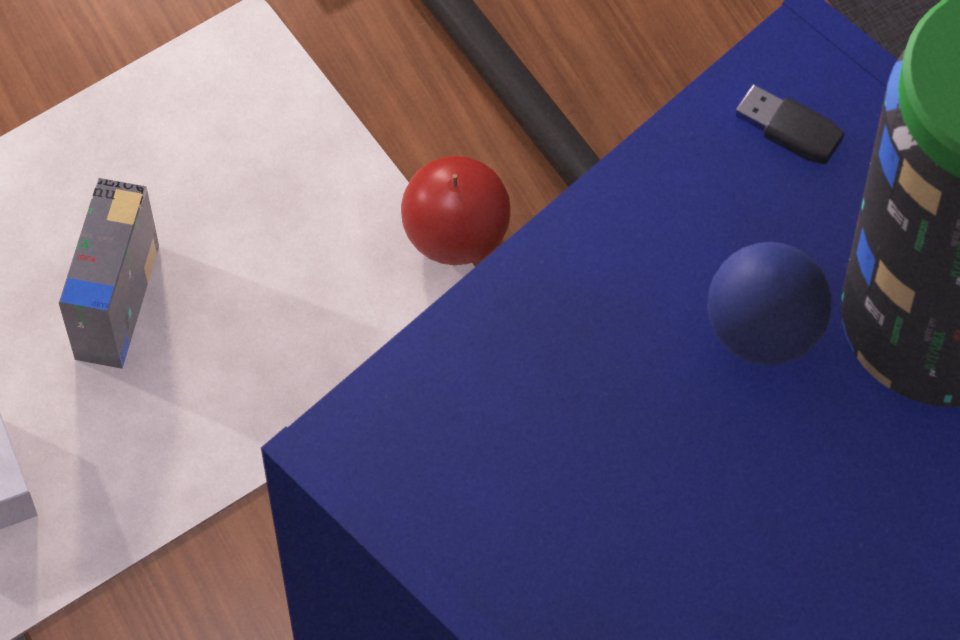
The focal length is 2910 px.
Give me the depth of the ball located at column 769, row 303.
About 0.92 m
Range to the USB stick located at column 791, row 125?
About 0.98 m
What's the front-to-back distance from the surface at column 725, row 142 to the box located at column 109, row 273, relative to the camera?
About 0.62 m
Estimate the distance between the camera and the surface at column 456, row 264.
About 1.66 m
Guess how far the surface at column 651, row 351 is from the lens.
About 0.95 m
